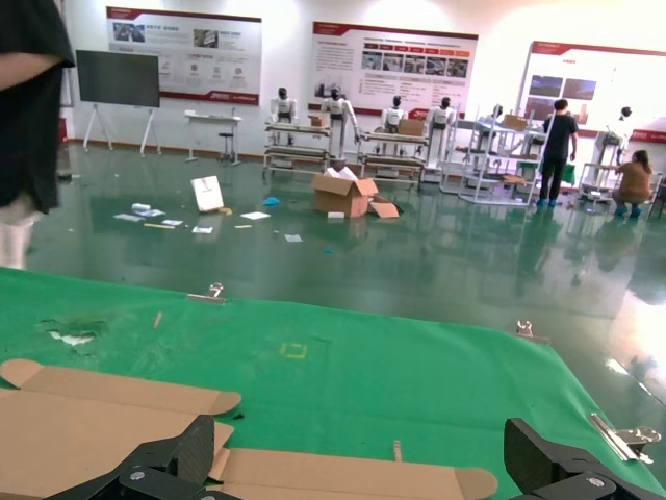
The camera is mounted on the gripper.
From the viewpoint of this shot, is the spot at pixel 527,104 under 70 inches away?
No.
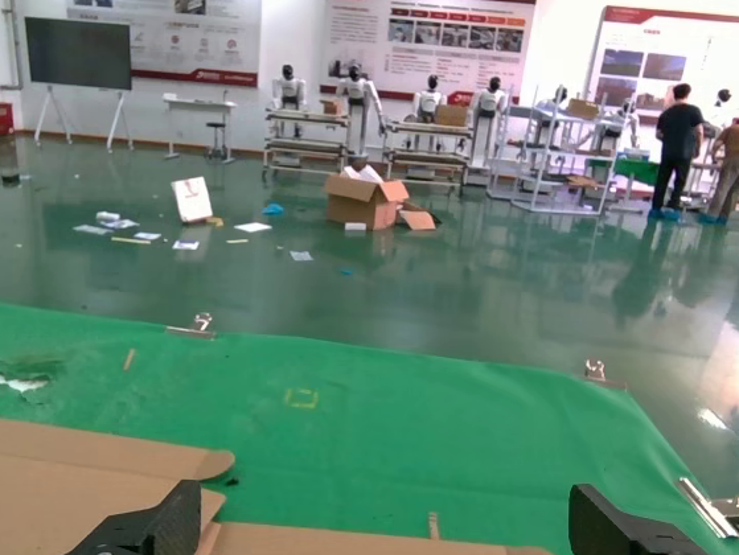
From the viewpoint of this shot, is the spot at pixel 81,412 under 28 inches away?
Yes.
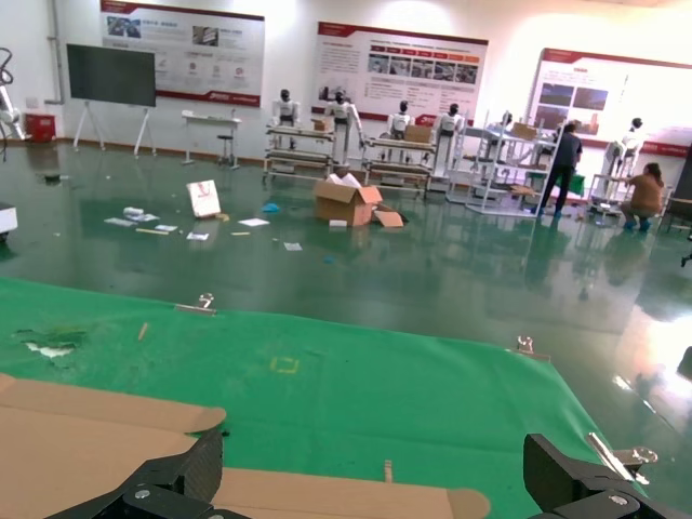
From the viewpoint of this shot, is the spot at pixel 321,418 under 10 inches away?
No.
